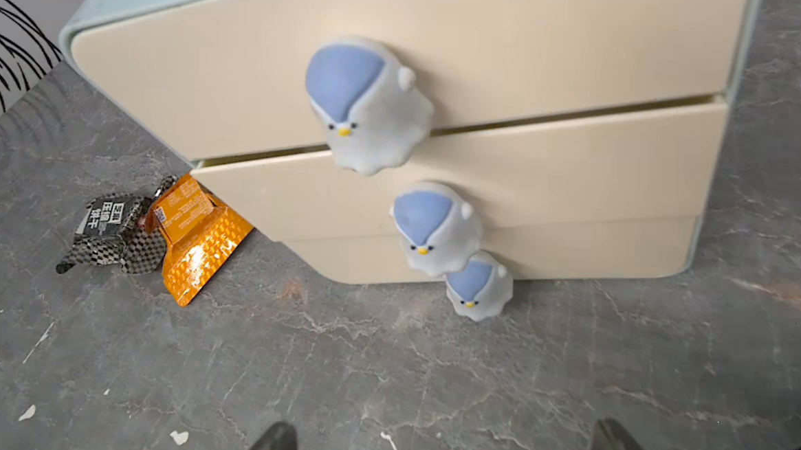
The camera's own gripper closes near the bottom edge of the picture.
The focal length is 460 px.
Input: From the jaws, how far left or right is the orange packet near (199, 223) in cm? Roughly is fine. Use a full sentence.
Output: The sideways correction needed to align the end effector with the orange packet near (199, 223) is 15 cm to the left.
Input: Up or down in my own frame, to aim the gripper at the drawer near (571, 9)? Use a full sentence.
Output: For pointing at the drawer near (571, 9), the required vertical shift in gripper coordinates is up.
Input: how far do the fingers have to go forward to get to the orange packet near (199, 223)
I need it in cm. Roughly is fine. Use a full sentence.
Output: In the pointing direction, the distance still to close between the jaws and the orange packet near (199, 223) is 18 cm.
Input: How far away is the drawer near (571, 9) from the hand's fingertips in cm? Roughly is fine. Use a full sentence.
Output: Measured at the fingertips, my distance to the drawer near (571, 9) is 9 cm.
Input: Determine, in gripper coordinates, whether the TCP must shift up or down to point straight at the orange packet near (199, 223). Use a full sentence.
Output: For pointing at the orange packet near (199, 223), the required vertical shift in the gripper's own frame is down.
